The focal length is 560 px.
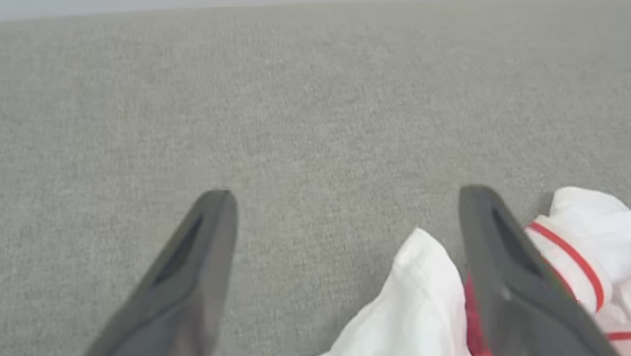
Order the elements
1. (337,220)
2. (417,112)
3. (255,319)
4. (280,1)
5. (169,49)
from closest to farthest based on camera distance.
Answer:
(255,319) < (337,220) < (417,112) < (169,49) < (280,1)

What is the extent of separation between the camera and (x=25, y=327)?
0.269 m

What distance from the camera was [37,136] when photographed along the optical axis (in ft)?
1.126

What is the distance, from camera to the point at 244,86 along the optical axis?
0.373 meters

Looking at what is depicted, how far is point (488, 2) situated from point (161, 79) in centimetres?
27.8

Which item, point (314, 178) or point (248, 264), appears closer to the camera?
point (248, 264)

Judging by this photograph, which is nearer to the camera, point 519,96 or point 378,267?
point 378,267

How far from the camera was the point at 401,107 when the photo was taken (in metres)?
0.363

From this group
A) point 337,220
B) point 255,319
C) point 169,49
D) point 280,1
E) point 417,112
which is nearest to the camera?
point 255,319

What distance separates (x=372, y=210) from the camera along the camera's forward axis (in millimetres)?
309

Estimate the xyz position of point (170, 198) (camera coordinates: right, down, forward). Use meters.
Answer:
(-0.078, 0.011, 0.312)

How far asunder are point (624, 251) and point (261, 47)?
0.276 metres

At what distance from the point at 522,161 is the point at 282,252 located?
0.157 m

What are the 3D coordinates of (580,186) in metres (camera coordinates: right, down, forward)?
(0.158, 0.005, 0.324)

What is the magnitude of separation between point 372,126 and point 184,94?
0.404ft

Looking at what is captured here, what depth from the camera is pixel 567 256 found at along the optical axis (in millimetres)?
221

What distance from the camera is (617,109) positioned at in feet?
1.212

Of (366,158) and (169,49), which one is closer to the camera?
(366,158)

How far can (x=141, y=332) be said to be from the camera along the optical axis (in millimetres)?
81

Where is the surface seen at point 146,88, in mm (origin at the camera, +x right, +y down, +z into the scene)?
(-109, -58, 370)

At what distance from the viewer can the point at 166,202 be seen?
0.311 m

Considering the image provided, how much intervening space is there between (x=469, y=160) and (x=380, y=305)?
0.424 ft

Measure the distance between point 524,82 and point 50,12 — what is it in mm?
513
